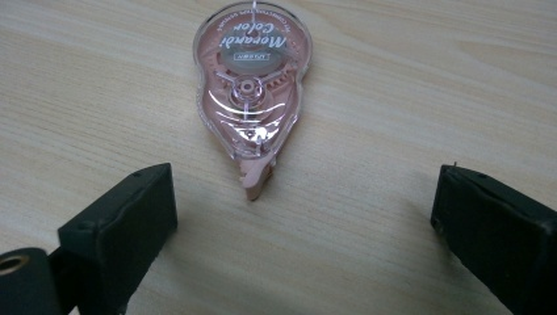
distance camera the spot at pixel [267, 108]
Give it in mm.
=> 110 millimeters
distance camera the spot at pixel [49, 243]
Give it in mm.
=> 99 millimeters
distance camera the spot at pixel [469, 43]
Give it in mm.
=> 142 millimeters
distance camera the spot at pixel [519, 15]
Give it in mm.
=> 152 millimeters
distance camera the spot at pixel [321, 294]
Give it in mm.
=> 92 millimeters
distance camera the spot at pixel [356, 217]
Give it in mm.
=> 103 millimeters
